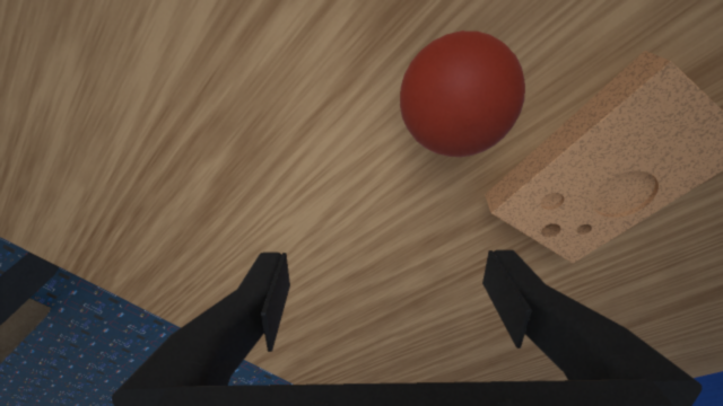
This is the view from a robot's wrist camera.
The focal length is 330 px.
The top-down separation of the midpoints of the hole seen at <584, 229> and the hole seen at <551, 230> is 22 millimeters.
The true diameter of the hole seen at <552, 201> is 15 millimeters.
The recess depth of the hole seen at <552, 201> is 4 millimeters.
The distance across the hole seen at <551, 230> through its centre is 13 millimeters.
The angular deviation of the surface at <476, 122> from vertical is 82°.
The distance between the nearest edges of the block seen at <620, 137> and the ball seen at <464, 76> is 47 millimeters.
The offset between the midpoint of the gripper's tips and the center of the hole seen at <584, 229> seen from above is 158 millimeters.
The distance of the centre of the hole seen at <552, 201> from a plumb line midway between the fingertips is 121 millimeters.
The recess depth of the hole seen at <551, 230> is 11 millimeters.
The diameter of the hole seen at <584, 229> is 10 millimeters.
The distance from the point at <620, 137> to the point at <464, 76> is 117 millimeters.
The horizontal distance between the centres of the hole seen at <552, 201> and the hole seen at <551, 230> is 27 millimeters.
